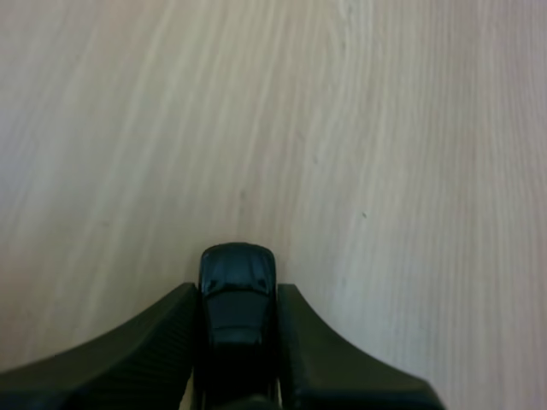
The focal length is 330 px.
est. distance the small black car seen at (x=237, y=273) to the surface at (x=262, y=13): 5 inches.
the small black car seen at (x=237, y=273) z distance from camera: 4 inches.
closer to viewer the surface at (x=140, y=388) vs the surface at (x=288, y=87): The surface at (x=140, y=388).
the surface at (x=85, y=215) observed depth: 5 inches.
